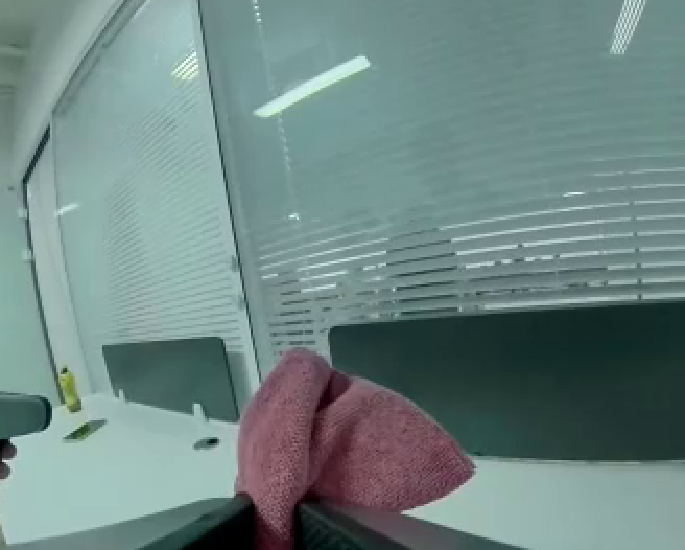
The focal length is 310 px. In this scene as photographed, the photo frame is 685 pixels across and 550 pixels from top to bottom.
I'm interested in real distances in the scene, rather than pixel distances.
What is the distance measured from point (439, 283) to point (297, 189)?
33.6 cm

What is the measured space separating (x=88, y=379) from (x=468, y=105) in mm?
1880

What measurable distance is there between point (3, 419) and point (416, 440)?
0.797 ft

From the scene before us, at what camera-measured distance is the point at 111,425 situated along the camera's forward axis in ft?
2.542

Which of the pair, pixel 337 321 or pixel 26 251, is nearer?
pixel 337 321

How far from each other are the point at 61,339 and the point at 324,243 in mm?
2069

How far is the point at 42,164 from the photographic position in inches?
58.96

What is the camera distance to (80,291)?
119.5cm

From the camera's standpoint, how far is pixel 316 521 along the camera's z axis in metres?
0.075

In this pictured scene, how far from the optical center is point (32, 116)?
1.414 meters

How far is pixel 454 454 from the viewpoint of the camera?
0.336ft

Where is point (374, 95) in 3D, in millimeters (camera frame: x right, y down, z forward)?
(67, -330, 572)

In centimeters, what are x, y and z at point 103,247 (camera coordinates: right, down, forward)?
(-93.5, -14.9, 105.0)

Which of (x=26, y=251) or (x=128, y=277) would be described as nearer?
(x=128, y=277)

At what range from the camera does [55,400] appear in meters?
1.660

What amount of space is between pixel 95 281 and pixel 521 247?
4.818 ft

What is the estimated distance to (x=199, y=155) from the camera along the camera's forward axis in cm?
77.0

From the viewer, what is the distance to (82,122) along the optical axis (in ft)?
3.614

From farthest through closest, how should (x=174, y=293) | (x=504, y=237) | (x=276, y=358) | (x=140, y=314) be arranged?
1. (x=140, y=314)
2. (x=174, y=293)
3. (x=276, y=358)
4. (x=504, y=237)

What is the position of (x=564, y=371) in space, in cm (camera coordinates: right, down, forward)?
(32.9, 12.3, 41.4)

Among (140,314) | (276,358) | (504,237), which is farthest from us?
(140,314)

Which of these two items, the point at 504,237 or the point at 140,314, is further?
the point at 140,314

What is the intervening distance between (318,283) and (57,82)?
6.054 feet
